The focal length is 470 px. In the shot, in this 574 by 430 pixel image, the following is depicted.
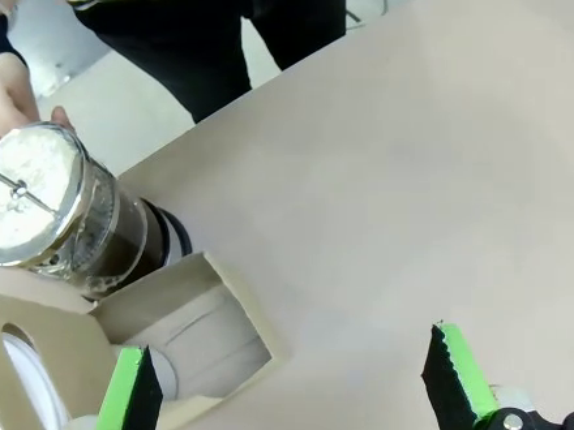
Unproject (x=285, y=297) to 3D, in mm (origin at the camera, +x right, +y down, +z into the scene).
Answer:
(-1, 65, 369)

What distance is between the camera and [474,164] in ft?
1.26

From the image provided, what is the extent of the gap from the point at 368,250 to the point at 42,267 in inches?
9.50

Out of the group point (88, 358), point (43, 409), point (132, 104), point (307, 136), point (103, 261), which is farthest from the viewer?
point (132, 104)

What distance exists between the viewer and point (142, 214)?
1.043 feet

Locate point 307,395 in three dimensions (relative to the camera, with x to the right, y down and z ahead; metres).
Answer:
(0.016, 0.137, 0.342)

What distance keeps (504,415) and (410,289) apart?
0.27m

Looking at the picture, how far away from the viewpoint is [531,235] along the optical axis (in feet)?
1.17

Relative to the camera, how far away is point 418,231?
0.37 m

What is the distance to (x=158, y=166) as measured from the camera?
425 mm

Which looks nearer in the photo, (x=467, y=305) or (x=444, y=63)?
(x=467, y=305)

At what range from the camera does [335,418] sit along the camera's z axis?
1.093ft

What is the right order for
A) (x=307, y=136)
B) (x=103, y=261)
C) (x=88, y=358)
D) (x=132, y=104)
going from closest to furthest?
(x=88, y=358)
(x=103, y=261)
(x=307, y=136)
(x=132, y=104)

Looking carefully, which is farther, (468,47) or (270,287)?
(468,47)

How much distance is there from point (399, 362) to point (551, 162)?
0.22m

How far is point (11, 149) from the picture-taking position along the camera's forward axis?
25.2 centimetres

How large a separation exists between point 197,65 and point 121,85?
1105 millimetres

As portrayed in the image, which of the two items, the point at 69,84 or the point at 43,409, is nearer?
the point at 43,409

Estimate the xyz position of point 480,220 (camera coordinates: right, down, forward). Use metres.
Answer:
(0.159, 0.004, 0.368)

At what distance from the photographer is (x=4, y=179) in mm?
237

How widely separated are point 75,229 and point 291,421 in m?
0.21

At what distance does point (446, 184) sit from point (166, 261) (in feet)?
0.78

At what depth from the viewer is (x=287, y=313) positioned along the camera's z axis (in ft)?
1.20
